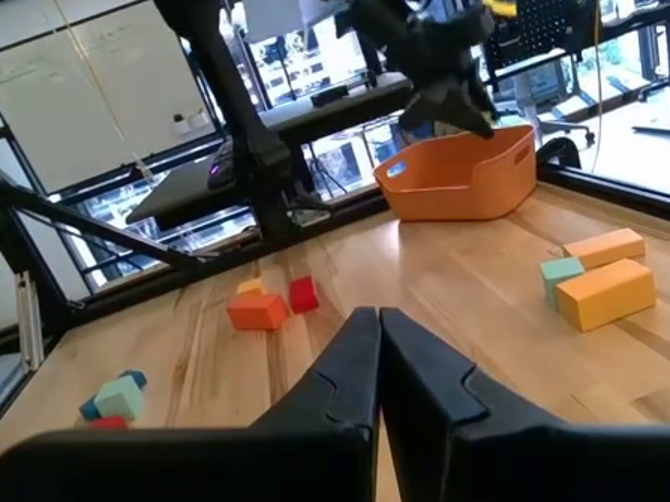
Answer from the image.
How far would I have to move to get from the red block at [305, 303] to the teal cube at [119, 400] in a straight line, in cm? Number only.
20.6
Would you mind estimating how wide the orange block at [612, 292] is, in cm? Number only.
3.8
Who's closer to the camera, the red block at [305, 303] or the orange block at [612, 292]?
orange block
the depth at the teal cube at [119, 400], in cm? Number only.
44.3
